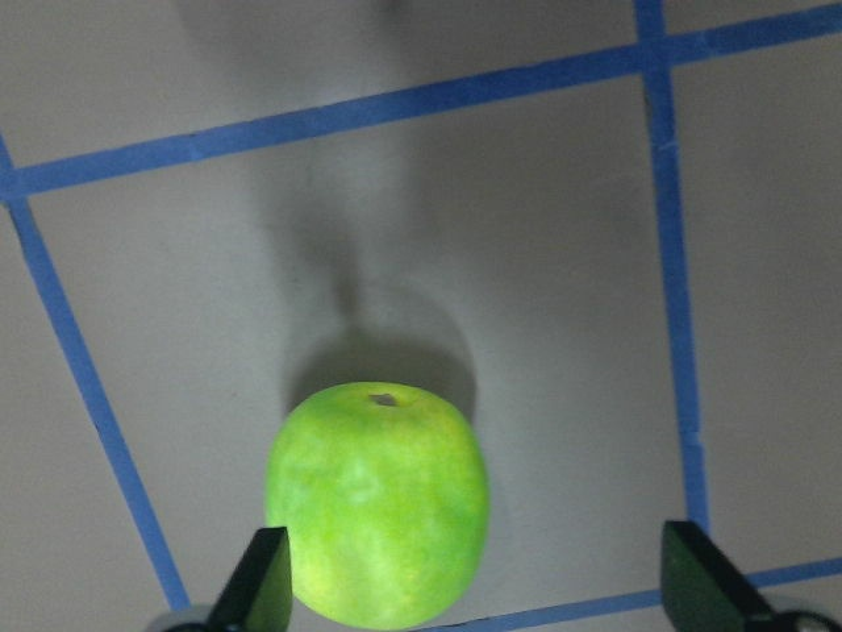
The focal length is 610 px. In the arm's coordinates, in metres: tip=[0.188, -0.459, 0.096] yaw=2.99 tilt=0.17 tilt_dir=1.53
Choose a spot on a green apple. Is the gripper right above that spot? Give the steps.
Green apple: pixel (378, 483)
Where the gripper would land: (457, 436)
Gap right in the image ≈ -0.026 m
Gap up in the image ≈ -0.006 m
Image right, in the arm's axes = (cos(yaw), sin(yaw)) = (cos(2.99), sin(2.99)) = (-0.989, 0.151)
Image up, in the arm's axes = (-sin(yaw), cos(yaw)) = (-0.151, -0.989)
Move = gap right * image right + gap up * image up = -0.026 * (-0.989, 0.151) + (-0.006) * (-0.151, -0.989) = (0.027, 0.002) m
Target = tip + move = (0.188, -0.459) + (0.027, 0.002) = (0.215, -0.457) m
Length of the move = sqrt(0.027^2 + 0.002^2) = 0.027 m
Lined up (within 0.02 m)? 0.027 >= 0.02, so no
